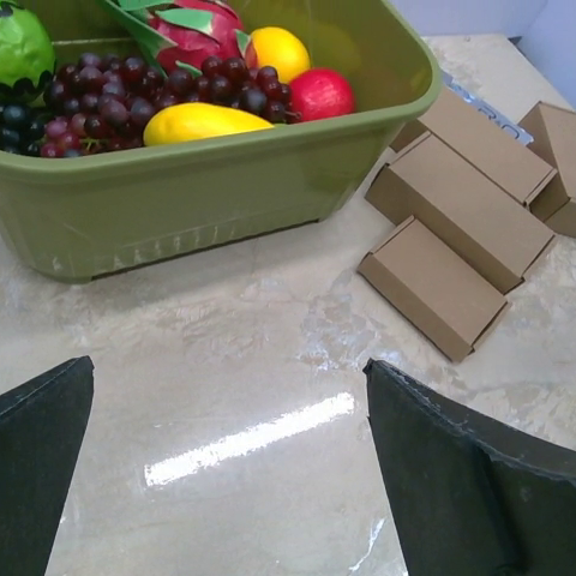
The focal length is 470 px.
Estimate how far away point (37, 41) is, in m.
0.374
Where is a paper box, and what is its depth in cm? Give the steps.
Position in the image: (431, 185)
Edges: (392, 162), (529, 269)
Apparent size = sqrt((529 - 392)^2 + (269 - 162)^2) = 174 px
Physical size: about 17.4 cm
Depth = focal length * physical size / apparent size = 470 * 17.4 / 174 = 47.0 cm
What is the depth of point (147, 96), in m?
0.419
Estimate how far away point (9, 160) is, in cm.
24.8
